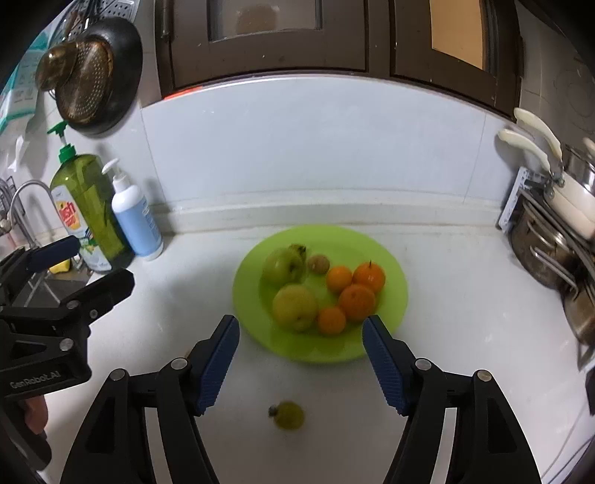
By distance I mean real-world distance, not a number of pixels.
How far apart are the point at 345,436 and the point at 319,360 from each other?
0.085 meters

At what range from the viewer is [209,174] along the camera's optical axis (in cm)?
34.7

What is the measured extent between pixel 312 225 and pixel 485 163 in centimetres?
37.8

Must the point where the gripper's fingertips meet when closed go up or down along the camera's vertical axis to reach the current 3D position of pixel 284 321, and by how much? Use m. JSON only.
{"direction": "down", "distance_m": 0.030}

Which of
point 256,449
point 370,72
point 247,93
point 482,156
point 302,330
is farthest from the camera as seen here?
point 482,156

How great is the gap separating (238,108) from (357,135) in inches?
7.29

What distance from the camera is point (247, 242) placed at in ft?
1.239

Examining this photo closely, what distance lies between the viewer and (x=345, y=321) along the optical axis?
0.229 meters

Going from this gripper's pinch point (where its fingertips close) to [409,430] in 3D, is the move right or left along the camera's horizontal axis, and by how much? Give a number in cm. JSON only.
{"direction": "right", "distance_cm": 3.0}

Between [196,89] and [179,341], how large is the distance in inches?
14.28

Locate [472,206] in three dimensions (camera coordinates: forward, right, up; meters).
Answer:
(0.377, 0.361, 0.106)

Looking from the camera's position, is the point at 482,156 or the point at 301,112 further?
the point at 482,156

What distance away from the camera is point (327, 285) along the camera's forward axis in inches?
11.15

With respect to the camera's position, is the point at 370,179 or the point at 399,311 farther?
the point at 370,179

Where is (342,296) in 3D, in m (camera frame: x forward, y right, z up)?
(0.249, 0.046, -0.044)

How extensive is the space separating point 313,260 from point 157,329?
0.765ft

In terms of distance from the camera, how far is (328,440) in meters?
0.164

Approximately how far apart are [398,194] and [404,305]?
0.721 feet

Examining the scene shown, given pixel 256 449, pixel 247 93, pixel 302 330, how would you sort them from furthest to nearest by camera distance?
pixel 247 93 → pixel 302 330 → pixel 256 449

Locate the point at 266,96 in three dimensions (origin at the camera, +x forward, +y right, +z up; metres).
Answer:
(0.266, -0.049, 0.228)

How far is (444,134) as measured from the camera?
0.294 m

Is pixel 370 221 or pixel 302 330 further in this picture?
pixel 370 221

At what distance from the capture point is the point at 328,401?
0.195m

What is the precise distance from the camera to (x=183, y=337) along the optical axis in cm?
24.8

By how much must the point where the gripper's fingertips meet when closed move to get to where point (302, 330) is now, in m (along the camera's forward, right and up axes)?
(0.106, 0.000, -0.041)

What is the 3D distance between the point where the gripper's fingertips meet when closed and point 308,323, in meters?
0.108

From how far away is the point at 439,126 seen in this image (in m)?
0.286
